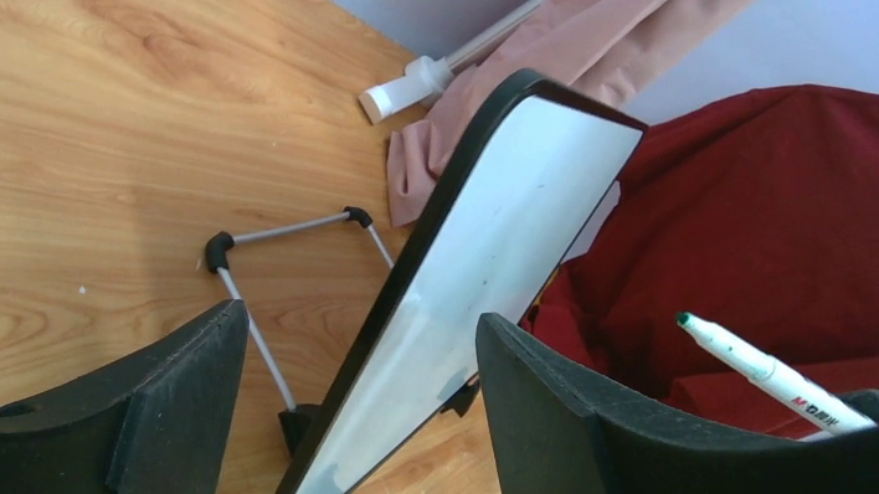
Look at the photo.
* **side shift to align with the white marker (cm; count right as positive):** +13.4
